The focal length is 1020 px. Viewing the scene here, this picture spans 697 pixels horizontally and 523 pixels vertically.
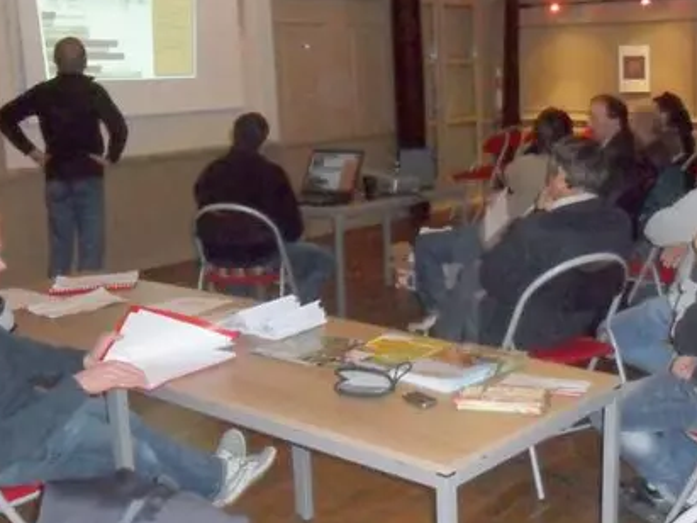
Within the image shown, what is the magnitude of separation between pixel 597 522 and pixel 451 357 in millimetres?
1068

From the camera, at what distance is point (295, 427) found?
2.10 meters

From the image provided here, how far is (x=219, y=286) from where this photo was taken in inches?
205

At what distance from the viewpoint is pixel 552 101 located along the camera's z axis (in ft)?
32.9

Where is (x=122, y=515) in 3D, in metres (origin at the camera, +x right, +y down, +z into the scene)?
(-0.31, 0.35, 1.40)

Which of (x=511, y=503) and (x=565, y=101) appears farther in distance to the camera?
(x=565, y=101)

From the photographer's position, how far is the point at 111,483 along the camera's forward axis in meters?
1.51

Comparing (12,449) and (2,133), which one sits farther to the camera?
(2,133)

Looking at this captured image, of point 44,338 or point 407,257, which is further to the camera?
point 407,257

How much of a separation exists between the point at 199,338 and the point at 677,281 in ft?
5.51

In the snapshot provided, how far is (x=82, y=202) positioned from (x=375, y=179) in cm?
168

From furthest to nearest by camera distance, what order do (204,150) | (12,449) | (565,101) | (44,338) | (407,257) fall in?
(565,101) → (204,150) → (407,257) → (44,338) → (12,449)

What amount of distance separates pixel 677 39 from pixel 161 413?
21.4ft

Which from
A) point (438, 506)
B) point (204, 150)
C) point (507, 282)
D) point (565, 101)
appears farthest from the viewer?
point (565, 101)

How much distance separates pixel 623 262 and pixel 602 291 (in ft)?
0.39

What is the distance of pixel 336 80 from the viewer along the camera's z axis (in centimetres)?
870

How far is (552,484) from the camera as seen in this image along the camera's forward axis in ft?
11.3

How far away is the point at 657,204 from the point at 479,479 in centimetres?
209

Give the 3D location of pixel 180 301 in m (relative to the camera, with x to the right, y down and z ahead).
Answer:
(-0.52, 0.13, 3.21)

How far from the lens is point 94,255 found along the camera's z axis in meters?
6.10

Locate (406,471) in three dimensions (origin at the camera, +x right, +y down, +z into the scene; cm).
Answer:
(11, 40, 191)

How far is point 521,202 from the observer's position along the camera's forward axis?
16.5 ft

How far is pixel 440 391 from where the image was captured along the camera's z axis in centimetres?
226
